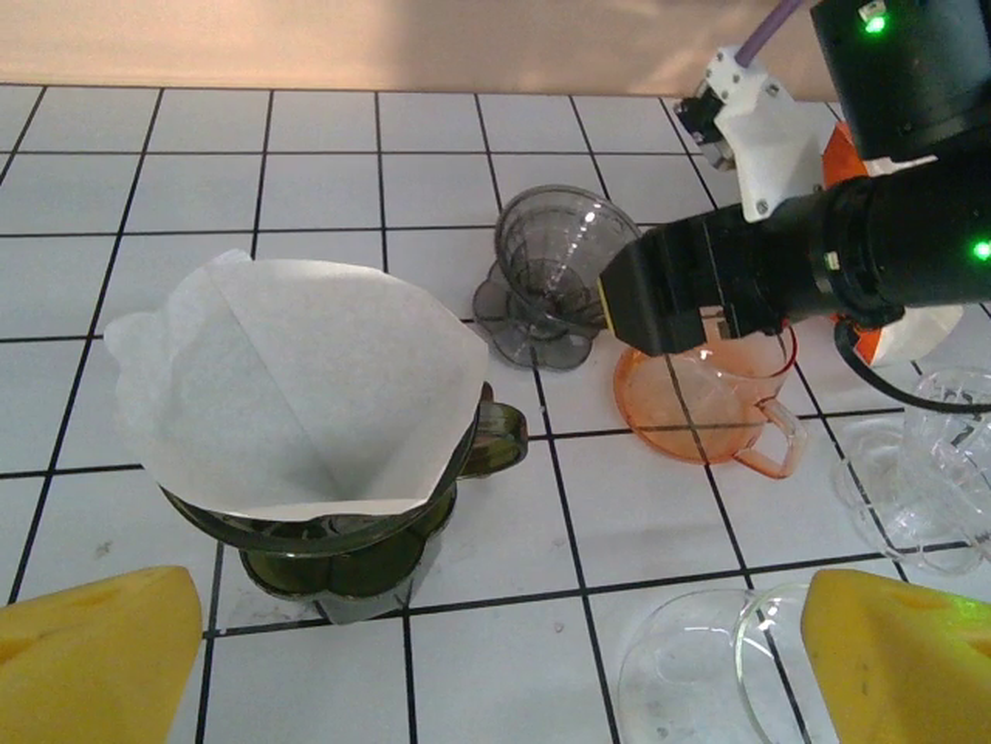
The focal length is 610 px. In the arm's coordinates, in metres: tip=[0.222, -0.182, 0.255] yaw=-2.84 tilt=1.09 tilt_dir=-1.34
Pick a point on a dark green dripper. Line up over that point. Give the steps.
Dark green dripper: at (333, 551)
Going straight down, the gripper lands: below the image
Offset right in the image ≈ -0.037 m
Offset up in the image ≈ 0.035 m
Image right, in the arm's axes = (cos(yaw), sin(yaw)) = (cos(-2.84), sin(-2.84)) = (-0.955, -0.297)
Image up, in the arm's axes = (-sin(yaw), cos(yaw)) = (0.297, -0.955)
Move = offset right · image right + offset up · image up = -0.037 · (-0.955, -0.297) + 0.035 · (0.297, -0.955) = (0.046, -0.022) m
Goal = tip + move = (0.222, -0.182) + (0.046, -0.022) = (0.268, -0.204) m
Distance to move = √(0.046² + (-0.022)²) = 0.051 m
Lined up to begin with (within 0.02 m)? 0.051 ≥ 0.02, so no
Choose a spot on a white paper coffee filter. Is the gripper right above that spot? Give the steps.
White paper coffee filter: at (294, 388)
Going straight down, the gripper lands: below the image
Offset right in the image ≈ -0.064 m
Offset up in the image ≈ 0.102 m
Image right, in the arm's axes = (cos(yaw), sin(yaw)) = (cos(-2.84), sin(-2.84)) = (-0.955, -0.297)
Image up, in the arm's axes = (-sin(yaw), cos(yaw)) = (0.297, -0.955)
Move = offset right · image right + offset up · image up = -0.064 · (-0.955, -0.297) + 0.102 · (0.297, -0.955) = (0.091, -0.078) m
Goal = tip + move = (0.222, -0.182) + (0.091, -0.078) = (0.313, -0.260) m
Distance to move = √(0.091² + (-0.078)²) = 0.120 m
Lined up (within 0.02 m)? 0.120 ≥ 0.02, so no
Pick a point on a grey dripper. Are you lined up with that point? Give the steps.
Grey dripper: at (550, 272)
Going straight down, the gripper lands: below the image
Offset right in the image ≈ 0.064 m
Offset up in the image ≈ 0.286 m
Image right, in the arm's axes = (cos(yaw), sin(yaw)) = (cos(-2.84), sin(-2.84)) = (-0.955, -0.297)
Image up, in the arm's axes = (-sin(yaw), cos(yaw)) = (0.297, -0.955)
Move = offset right · image right + offset up · image up = 0.064 · (-0.955, -0.297) + 0.286 · (0.297, -0.955) = (0.024, -0.292) m
Goal = tip + move = (0.222, -0.182) + (0.024, -0.292) = (0.246, -0.474) m
Distance to move = √(0.024² + (-0.292)²) = 0.293 m
Lined up (within 0.02 m)? 0.293 ≥ 0.02, so no
